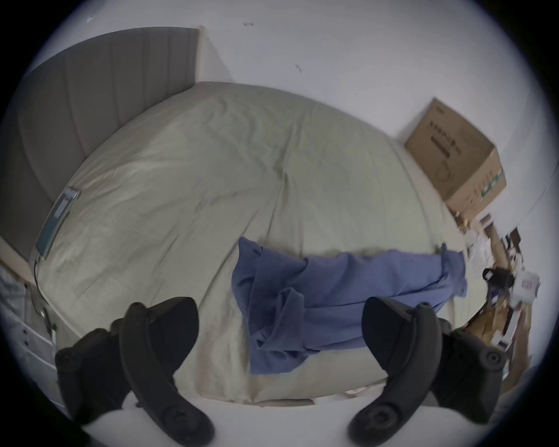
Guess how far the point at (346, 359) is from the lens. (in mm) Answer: Approximately 150 millimetres.
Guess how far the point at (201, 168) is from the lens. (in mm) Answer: Approximately 267 millimetres.
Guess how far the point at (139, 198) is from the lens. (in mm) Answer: Approximately 202 millimetres.
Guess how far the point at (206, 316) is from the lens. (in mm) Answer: Approximately 155 millimetres.
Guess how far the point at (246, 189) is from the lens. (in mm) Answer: Approximately 265 millimetres.
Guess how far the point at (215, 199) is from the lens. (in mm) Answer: Approximately 239 millimetres.
